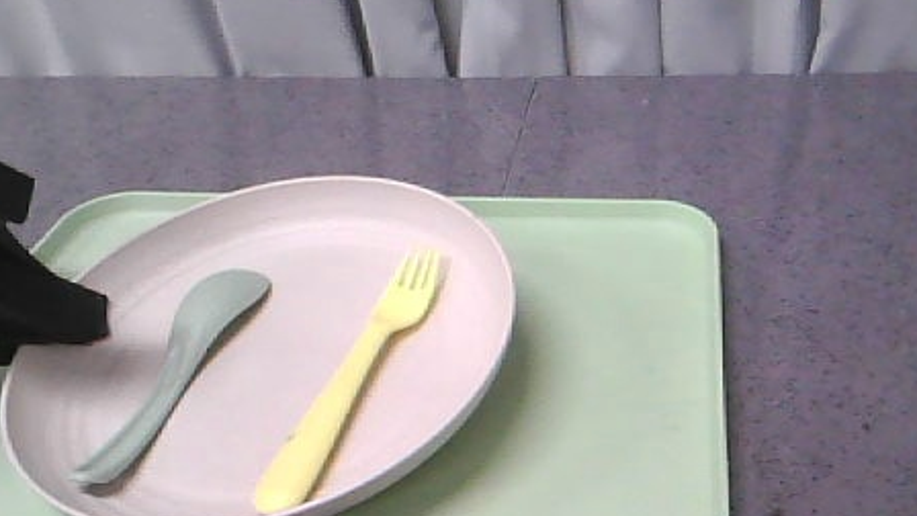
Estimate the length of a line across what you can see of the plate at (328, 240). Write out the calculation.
Actual span ≈ 22.9 cm
Opposite edges: (28, 479), (498, 244)
Apparent span = sqrt((498 - 28)^2 + (479 - 244)^2) = 525 px
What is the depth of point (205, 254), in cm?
53.2
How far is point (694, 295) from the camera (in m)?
0.500
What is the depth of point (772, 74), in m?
0.712
